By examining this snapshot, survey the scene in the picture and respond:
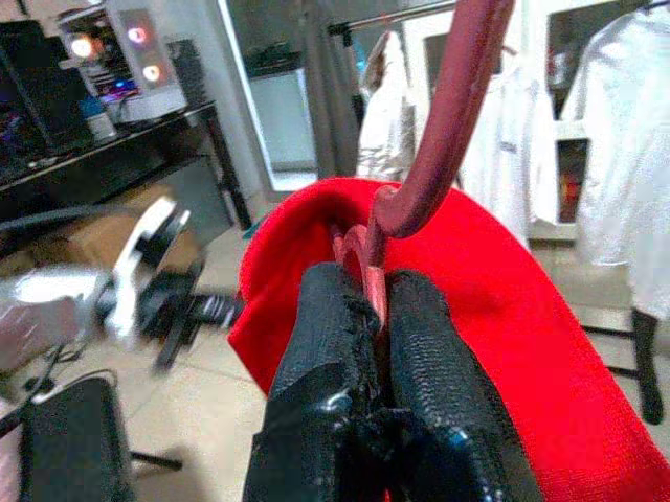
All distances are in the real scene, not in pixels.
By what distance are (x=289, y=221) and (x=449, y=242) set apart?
1.75 inches

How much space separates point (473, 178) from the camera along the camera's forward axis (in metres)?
0.940

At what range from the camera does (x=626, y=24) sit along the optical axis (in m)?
0.732

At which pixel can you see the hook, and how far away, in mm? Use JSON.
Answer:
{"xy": [446, 124], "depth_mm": 55}

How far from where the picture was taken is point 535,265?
11.8 cm

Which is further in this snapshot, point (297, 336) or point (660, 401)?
point (660, 401)

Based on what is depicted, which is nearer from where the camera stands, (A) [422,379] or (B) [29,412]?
(A) [422,379]

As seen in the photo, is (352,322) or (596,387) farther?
(596,387)

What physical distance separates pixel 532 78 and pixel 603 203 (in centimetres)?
32.2

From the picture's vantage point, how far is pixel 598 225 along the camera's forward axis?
2.931 feet

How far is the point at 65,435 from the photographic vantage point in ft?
2.669

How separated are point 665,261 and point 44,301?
966 millimetres

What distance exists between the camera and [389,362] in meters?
0.070

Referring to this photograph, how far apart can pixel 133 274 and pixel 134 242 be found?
25mm

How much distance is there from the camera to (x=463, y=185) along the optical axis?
3.227ft

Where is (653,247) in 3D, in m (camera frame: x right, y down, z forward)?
(0.611, 0.002, 0.800)

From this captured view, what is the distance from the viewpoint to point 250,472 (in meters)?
0.060

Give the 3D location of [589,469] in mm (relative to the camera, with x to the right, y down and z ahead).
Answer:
(64, 56, 105)
